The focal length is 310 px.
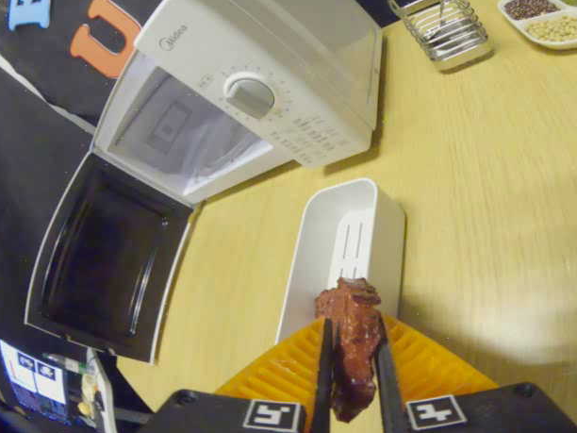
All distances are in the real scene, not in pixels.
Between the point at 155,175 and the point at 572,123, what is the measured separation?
0.58 m

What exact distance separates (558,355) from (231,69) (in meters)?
0.31

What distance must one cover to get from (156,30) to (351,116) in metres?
0.19

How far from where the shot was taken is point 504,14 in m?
0.20

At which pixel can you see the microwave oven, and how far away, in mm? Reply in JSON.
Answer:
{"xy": [246, 81], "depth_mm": 215}

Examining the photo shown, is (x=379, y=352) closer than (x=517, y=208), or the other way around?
(x=379, y=352)

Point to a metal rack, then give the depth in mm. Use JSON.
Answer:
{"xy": [441, 29], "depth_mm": 233}

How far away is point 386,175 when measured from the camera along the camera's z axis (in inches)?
10.60

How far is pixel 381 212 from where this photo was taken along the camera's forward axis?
190mm

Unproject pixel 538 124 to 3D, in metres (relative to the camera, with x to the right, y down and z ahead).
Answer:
(0.194, -0.082, 0.166)

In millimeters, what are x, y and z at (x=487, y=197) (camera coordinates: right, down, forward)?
(143, -14, 184)

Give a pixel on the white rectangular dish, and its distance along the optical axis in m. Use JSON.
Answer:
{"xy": [343, 251], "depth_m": 0.239}

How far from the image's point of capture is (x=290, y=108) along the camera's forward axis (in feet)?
0.78

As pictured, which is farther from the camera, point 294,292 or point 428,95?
point 428,95

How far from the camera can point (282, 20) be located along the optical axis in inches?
7.74

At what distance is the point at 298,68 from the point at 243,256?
260mm

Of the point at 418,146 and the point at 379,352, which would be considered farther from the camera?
the point at 418,146

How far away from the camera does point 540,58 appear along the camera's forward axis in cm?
17.5

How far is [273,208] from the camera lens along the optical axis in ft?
1.24

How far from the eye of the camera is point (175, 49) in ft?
0.63
